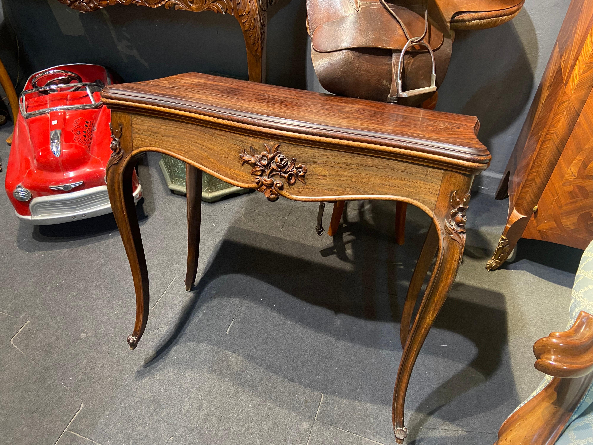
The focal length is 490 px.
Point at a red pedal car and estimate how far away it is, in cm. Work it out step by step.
Location: (62, 146)
Edges: (54, 224), (70, 65)
Apparent span = √((70 - 54)² + (224 - 65)²) = 160 px
True span ≈ 60.5 cm
Distance from the camera = focal length × true span / apparent span = 490 × 60.5 / 160 = 185.3 cm
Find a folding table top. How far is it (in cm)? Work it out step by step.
Location: (306, 114)
Edges: (107, 87), (487, 149)
Apparent span = √((487 - 107)² + (149 - 87)²) = 385 px
True span ≈ 80.5 cm
Distance from the camera = focal length × true span / apparent span = 490 × 80.5 / 385 = 102.5 cm
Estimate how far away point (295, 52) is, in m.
2.153
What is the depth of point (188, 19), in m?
2.254
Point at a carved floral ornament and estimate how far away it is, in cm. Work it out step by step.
Location: (273, 170)
Edges: (239, 155), (303, 183)
Apparent span = √((303 - 239)² + (183 - 155)²) = 70 px
True span ≈ 14.7 cm
Distance from the camera = focal length × true span / apparent span = 490 × 14.7 / 70 = 102.9 cm
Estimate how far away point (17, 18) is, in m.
2.586
